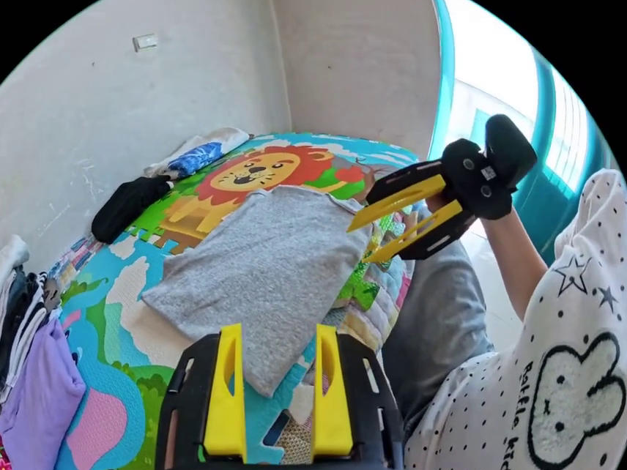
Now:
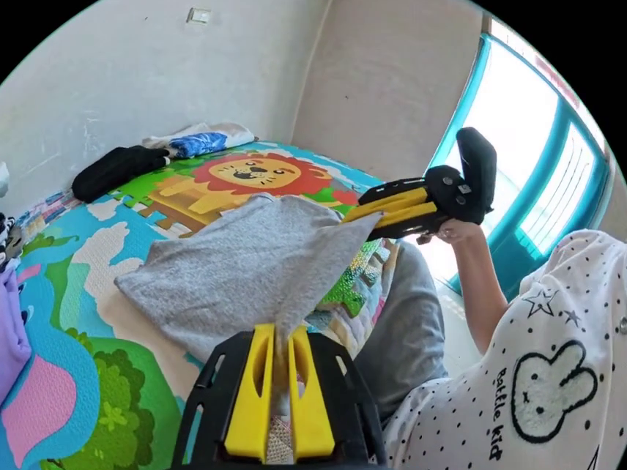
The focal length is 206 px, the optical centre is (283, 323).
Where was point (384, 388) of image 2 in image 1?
[423, 371]
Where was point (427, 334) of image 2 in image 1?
[463, 307]
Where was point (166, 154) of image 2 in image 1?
[168, 179]
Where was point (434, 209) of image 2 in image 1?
moved
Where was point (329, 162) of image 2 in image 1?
[329, 140]
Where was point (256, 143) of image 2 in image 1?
[251, 140]
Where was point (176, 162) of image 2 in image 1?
[180, 182]
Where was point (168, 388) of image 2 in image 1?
hidden
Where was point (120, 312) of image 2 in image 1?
[152, 343]
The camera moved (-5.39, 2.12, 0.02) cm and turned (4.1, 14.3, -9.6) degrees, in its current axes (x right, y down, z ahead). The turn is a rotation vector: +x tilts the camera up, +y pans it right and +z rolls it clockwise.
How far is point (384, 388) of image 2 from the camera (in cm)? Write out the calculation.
Match in image 1: (423, 371)
Lens distortion: too large to triangulate
Depth by eye: about 42.2 cm
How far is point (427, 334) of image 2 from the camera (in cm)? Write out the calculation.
Match in image 1: (463, 307)
Lens distortion: too large to triangulate
Depth by eye: about 39.5 cm
